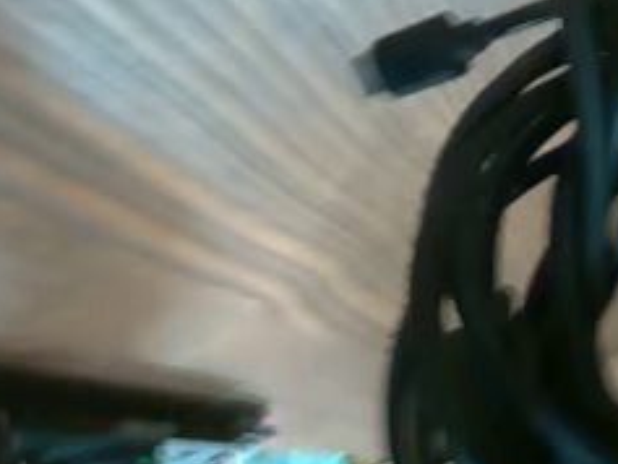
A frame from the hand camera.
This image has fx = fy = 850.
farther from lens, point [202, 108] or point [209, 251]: Point [209, 251].
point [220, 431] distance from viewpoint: 50.0 cm.
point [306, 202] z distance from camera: 31.1 cm.
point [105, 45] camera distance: 20.4 cm.
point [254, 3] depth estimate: 20.6 cm.
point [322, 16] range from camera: 21.9 cm.
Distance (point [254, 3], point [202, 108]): 4.3 cm.
